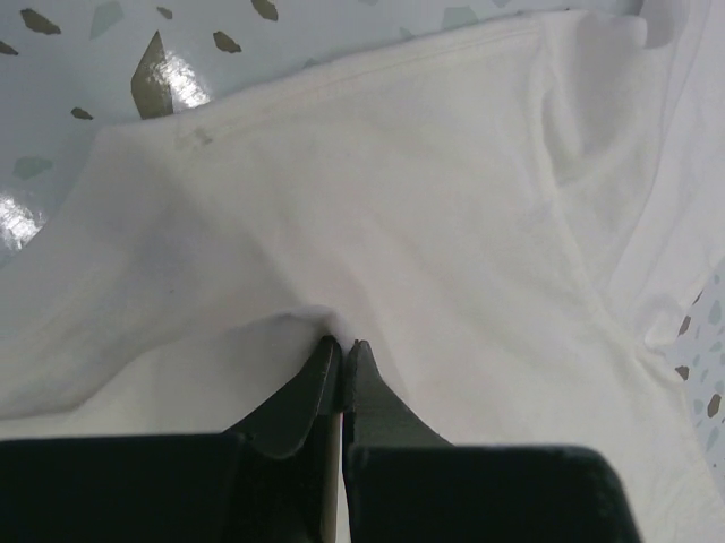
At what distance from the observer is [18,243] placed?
15.5 cm

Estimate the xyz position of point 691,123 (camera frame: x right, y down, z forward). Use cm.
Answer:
(19.5, -9.2, 26.4)

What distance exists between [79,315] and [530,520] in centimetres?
18.4

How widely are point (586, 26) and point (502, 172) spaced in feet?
0.277

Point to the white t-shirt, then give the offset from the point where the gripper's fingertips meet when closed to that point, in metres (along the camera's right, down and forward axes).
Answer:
(397,204), offset (0.021, -0.057, 0.057)

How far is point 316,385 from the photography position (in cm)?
10.0

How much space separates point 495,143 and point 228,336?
0.156 metres

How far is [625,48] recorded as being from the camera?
0.751 feet

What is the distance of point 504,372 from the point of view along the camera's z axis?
25.7cm

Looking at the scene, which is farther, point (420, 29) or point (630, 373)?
point (630, 373)

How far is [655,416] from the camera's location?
32.5cm

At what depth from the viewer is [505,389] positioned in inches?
10.27

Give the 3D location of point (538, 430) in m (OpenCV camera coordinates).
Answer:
(0.108, 0.099, 0.280)

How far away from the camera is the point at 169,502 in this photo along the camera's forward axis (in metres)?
0.030

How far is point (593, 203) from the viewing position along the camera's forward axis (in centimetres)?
25.0

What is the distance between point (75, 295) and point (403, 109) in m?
0.153

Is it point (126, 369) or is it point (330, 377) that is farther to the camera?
point (126, 369)

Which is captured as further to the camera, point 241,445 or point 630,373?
point 630,373
